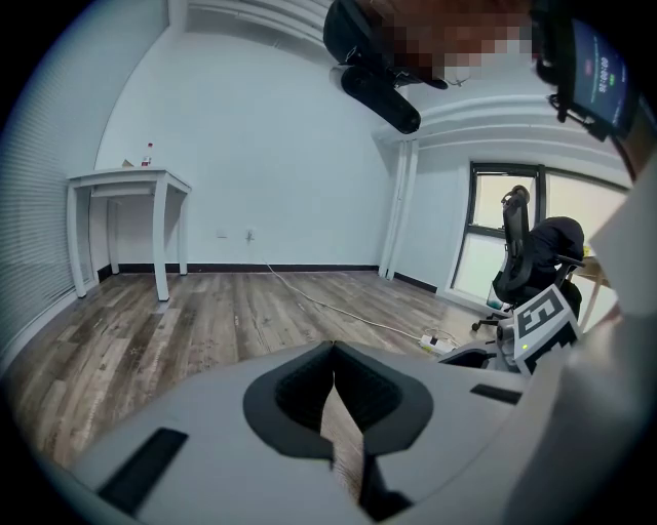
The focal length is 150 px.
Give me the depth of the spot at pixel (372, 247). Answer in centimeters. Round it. ~235 cm.
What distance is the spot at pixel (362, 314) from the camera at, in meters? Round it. ~1.03 m.
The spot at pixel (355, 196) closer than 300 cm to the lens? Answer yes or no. Yes.
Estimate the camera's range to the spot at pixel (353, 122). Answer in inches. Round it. ~63 in.
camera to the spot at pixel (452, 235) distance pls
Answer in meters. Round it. ~1.58 m.
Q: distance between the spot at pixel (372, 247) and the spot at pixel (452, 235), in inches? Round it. ~44 in.
